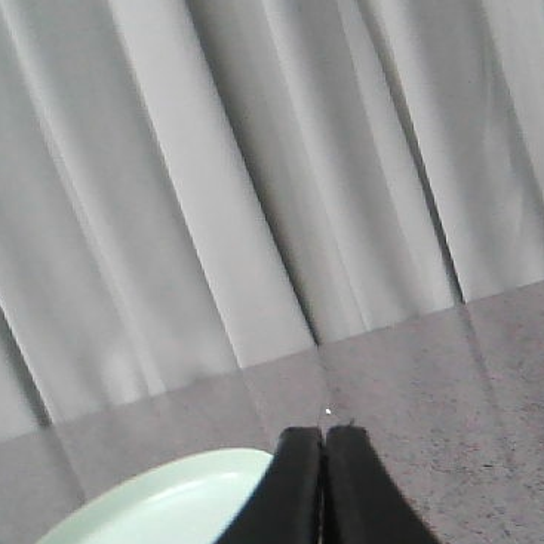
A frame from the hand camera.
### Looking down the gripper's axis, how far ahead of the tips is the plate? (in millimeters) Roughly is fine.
297 mm

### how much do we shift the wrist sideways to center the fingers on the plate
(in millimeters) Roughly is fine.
left: 122 mm

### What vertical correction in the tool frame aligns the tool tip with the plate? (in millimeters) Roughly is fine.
down: 258 mm

